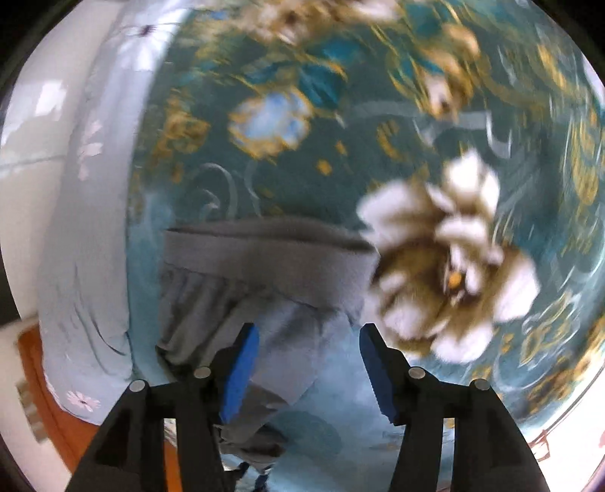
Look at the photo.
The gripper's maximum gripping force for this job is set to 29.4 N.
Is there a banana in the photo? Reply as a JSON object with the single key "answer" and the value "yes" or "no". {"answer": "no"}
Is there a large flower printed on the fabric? Yes, there is.
Please determine whether the spot at pixel [427, 394] is closer to the camera than the spot at pixel [172, 257]. yes
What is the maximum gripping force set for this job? The maximum gripping force is set to 29.4 N.
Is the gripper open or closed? The gripper is open.
How far away does the blanket at [340, 125] sit from the point where this was shot? (Unit: cm) A rough figure will do. Number only. 16
Which object has the greater depth, the spot at pixel [290, 252] or the spot at pixel [440, 229]? spot at pixel [290, 252]
Let me know the depth of the spot at pixel [290, 197]. (Unit: cm) A rough figure will do. Number only. 19
